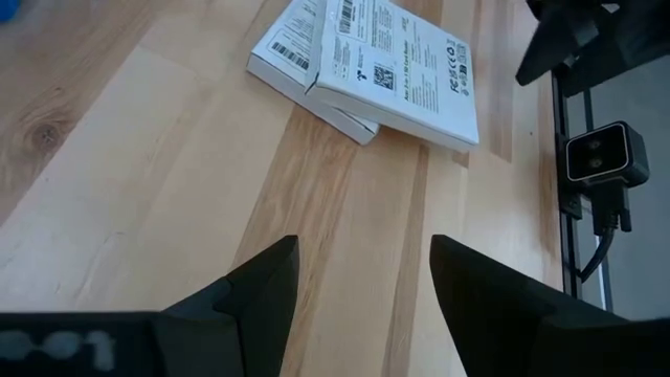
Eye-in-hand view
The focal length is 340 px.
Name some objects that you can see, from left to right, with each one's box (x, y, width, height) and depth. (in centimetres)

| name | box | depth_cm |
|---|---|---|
| white cardboard box | [247, 0, 132, 145] | 19.0 |
| white cardboard box | [305, 0, 173, 151] | 19.9 |
| black camera | [566, 121, 83, 69] | 25.6 |

